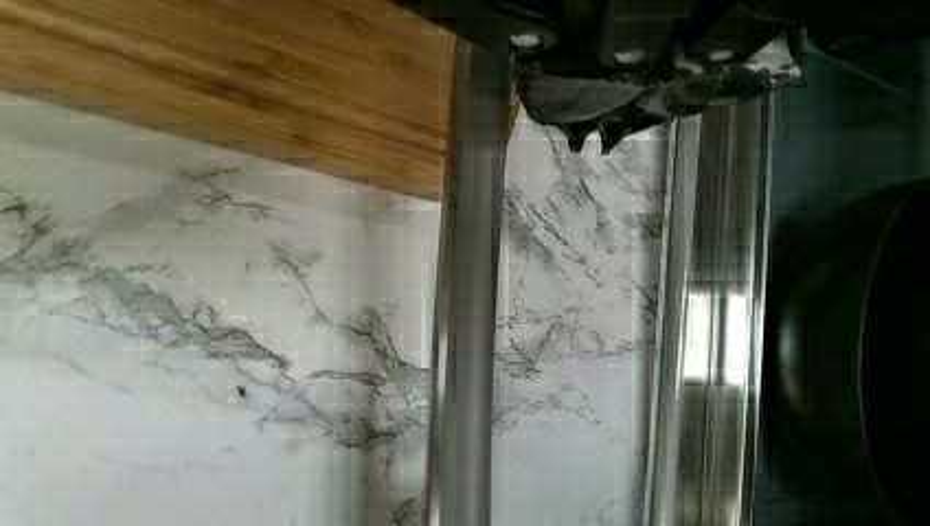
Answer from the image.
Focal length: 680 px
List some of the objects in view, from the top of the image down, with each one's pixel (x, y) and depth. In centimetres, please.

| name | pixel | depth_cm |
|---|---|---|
| wooden cutting board | [360, 90] | 24.2 |
| black pan | [847, 367] | 27.1 |

